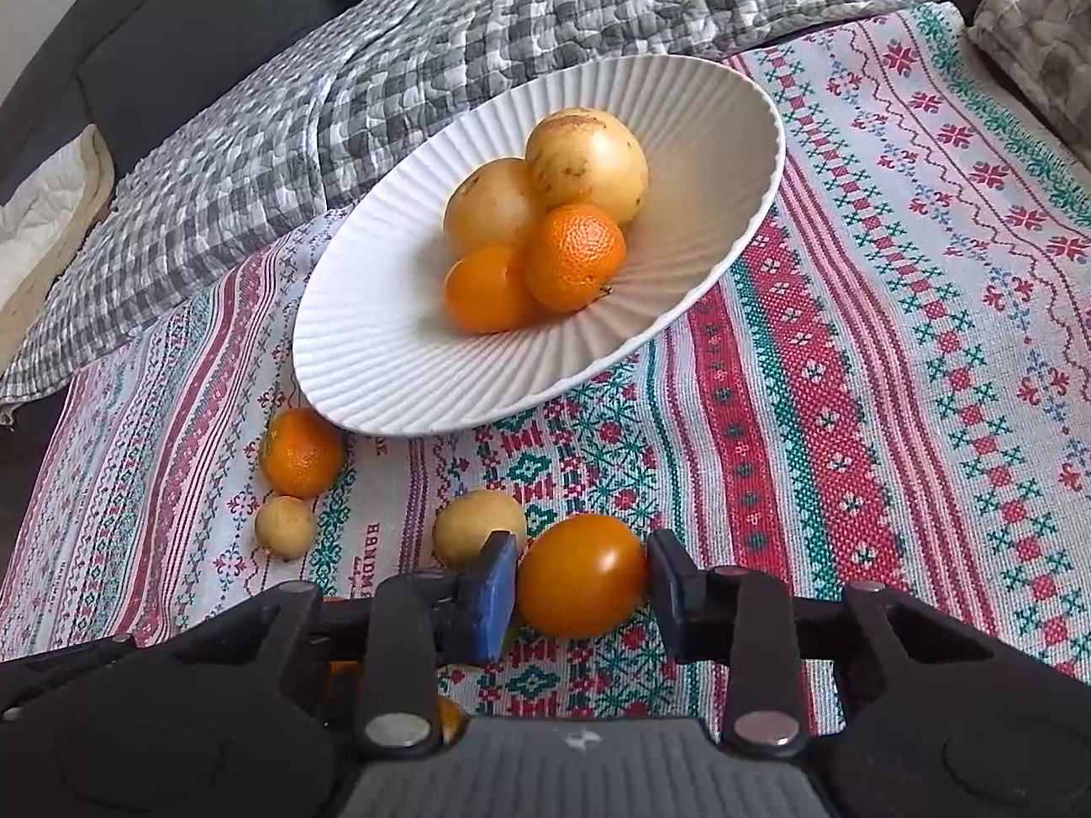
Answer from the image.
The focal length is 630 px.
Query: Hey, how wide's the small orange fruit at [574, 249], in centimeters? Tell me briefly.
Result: The small orange fruit at [574, 249] is roughly 3.0 centimeters across.
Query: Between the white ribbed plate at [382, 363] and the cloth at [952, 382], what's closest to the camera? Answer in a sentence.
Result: Between the white ribbed plate at [382, 363] and the cloth at [952, 382], the lens is nearest to the cloth.
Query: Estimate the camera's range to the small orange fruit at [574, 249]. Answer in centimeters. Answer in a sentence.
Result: The small orange fruit at [574, 249] appears at a camera distance of 20.1 centimeters.
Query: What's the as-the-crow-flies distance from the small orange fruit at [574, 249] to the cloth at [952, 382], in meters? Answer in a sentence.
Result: The actual distance between the small orange fruit at [574, 249] and the cloth at [952, 382] is close to 0.125 meters.
